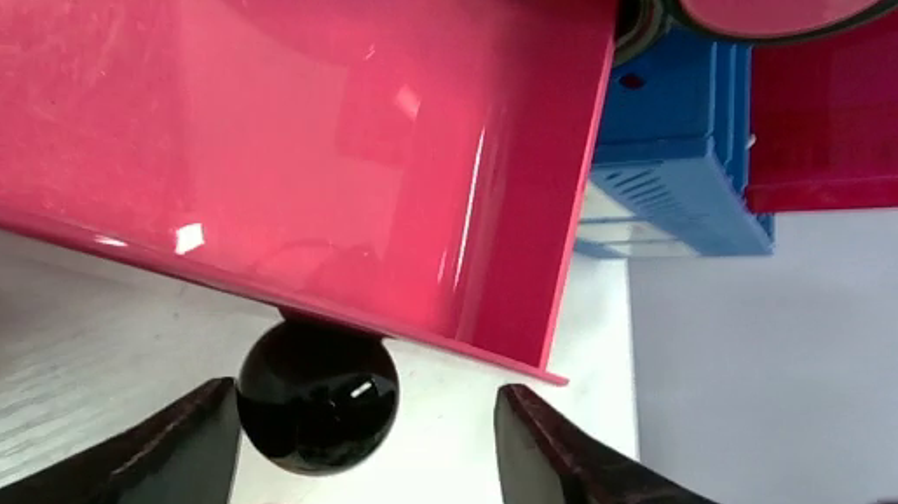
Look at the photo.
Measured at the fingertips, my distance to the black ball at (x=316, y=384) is 0.020 m.
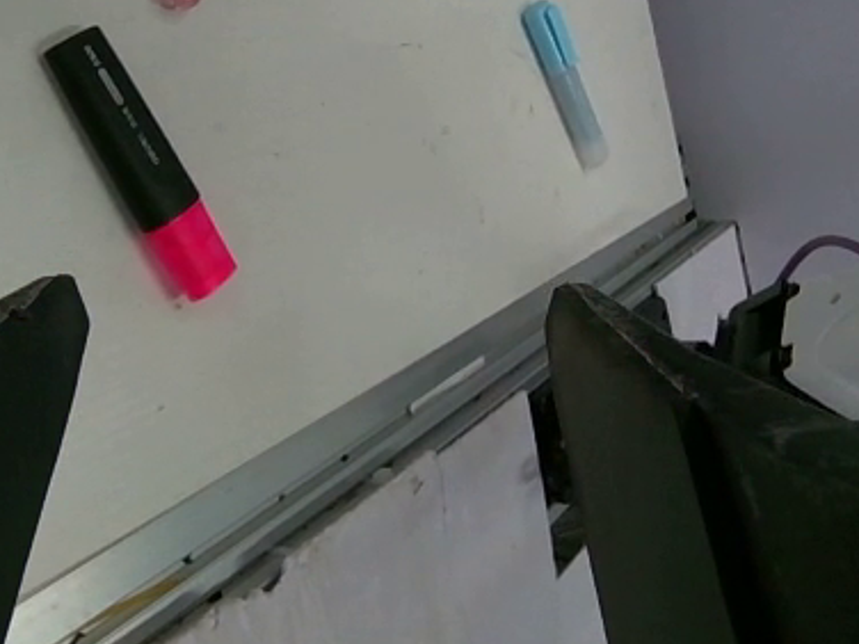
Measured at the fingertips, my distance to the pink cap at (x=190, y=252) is 0.187 m.
